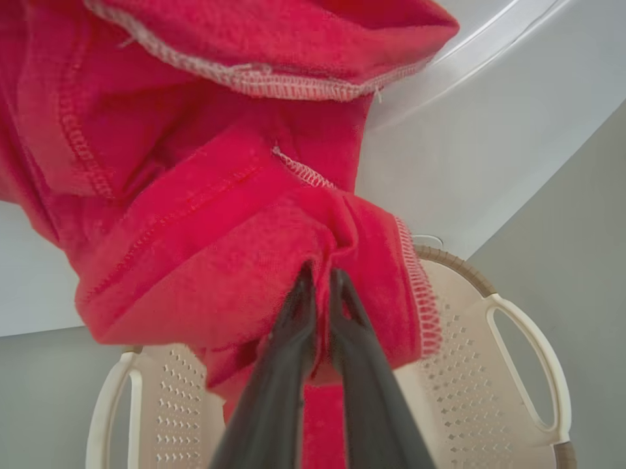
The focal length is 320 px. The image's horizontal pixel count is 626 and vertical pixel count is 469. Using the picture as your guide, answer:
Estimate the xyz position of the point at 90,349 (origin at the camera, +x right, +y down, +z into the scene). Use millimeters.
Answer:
(-245, 127, 343)

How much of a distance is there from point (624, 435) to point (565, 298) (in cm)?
18.5

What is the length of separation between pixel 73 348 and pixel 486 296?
1.377 feet

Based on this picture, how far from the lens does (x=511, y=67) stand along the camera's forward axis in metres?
0.183

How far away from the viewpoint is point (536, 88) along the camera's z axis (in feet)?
0.657

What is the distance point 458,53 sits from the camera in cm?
17.2

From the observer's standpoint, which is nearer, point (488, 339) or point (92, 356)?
point (488, 339)

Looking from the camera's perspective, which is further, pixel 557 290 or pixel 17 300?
pixel 557 290

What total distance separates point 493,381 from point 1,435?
45.7 centimetres

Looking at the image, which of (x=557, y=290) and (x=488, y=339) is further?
(x=557, y=290)

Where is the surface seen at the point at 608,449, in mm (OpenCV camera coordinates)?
(359, 260, 343)

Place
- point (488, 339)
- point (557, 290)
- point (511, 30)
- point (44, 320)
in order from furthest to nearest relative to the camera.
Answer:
point (557, 290) > point (44, 320) > point (488, 339) > point (511, 30)

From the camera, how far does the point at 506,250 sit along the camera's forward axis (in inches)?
19.28

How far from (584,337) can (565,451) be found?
0.334 meters

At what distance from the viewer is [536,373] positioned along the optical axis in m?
0.381

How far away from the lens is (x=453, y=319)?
279mm

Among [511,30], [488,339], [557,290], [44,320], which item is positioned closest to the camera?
[511,30]

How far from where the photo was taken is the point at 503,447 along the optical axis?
21.5cm

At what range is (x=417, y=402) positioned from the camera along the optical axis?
31.9cm

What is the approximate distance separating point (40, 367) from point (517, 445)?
0.452 meters

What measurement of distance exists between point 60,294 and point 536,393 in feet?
1.753

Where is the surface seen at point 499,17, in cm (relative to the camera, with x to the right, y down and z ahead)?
(9.4, -10.9, 15.7)

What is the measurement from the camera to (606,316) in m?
0.445
